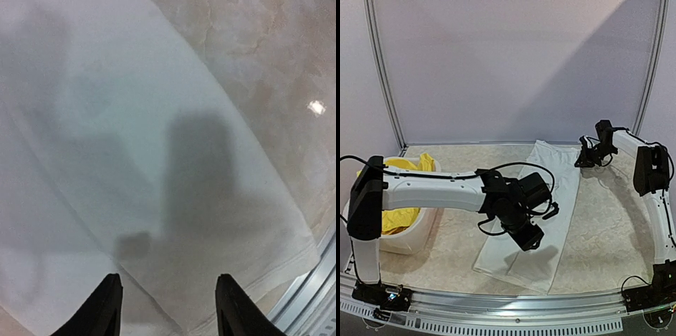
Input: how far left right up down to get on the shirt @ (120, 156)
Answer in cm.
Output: Move 3.0 centimeters to the left and 2.6 centimeters up to align with the shirt @ (120, 156).
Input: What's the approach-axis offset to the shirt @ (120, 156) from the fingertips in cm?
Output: That'd be 7.4 centimeters.
